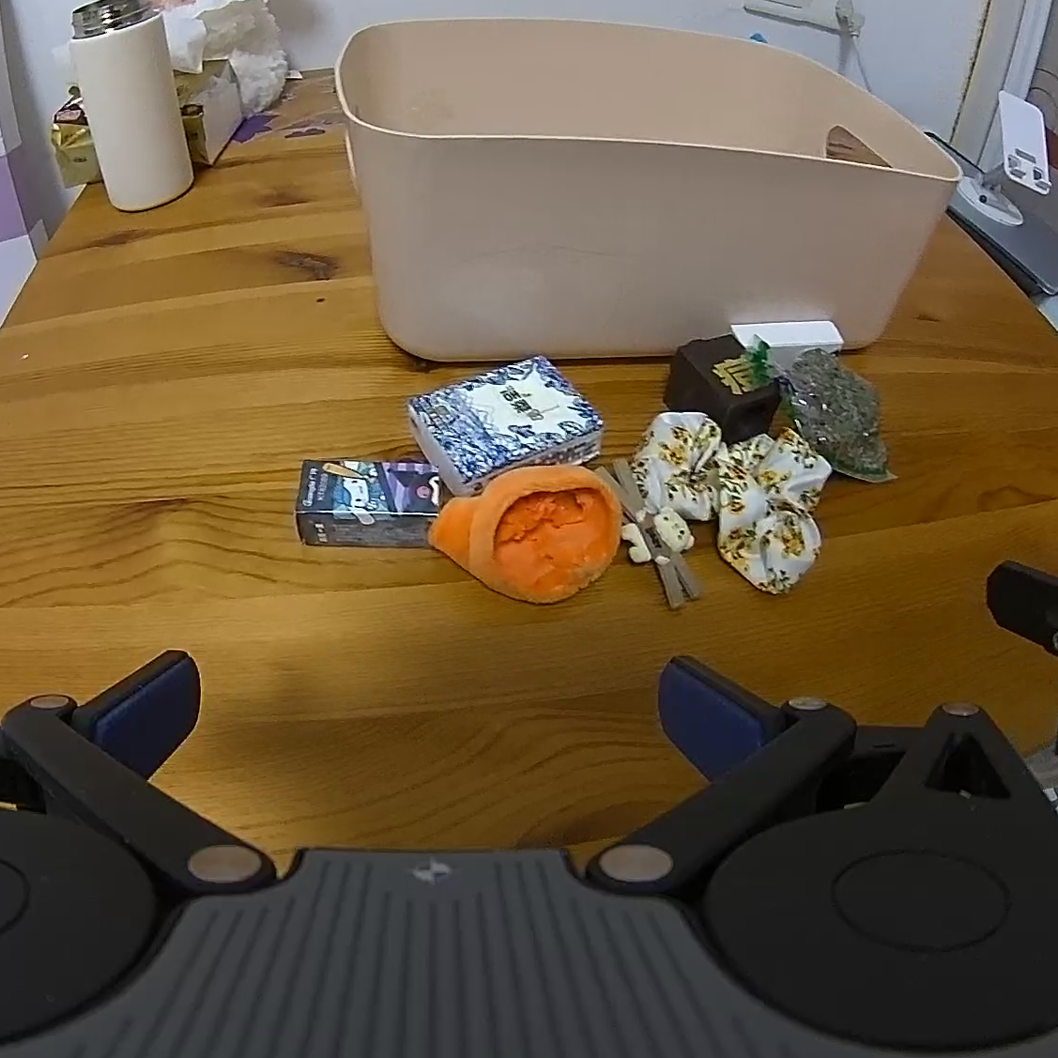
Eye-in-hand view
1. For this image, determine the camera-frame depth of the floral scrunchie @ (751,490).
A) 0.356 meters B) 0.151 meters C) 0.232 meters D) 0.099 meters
C
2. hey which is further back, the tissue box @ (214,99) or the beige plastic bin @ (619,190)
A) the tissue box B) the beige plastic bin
A
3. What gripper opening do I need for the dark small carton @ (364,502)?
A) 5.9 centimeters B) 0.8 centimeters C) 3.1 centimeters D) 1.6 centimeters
C
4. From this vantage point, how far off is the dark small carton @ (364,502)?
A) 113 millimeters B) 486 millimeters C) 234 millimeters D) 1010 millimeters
C
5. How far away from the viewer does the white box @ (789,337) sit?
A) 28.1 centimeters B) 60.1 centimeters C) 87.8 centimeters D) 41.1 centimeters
A
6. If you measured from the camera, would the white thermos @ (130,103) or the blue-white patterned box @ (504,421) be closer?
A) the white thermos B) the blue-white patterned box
B
